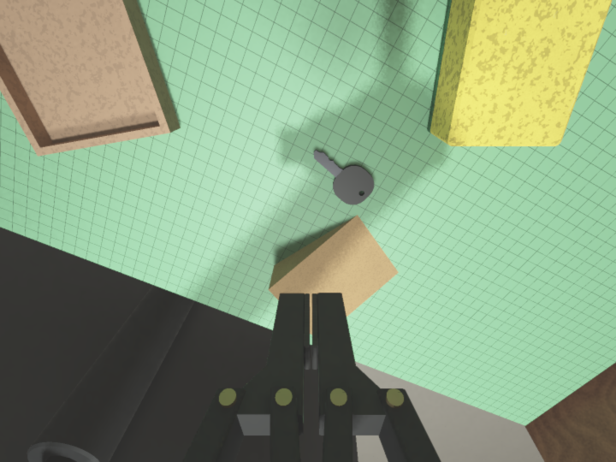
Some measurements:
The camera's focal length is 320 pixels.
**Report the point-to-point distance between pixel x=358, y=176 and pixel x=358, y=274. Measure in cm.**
approximately 7.7cm

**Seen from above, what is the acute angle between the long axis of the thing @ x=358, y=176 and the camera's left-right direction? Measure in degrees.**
approximately 41°

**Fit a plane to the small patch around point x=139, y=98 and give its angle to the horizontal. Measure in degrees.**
approximately 0°

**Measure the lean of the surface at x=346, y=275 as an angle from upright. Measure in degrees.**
approximately 68°

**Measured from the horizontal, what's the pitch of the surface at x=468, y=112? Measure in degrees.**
approximately 0°

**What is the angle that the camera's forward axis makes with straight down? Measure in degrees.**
approximately 28°

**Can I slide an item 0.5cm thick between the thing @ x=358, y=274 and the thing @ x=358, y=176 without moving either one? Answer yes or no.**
yes

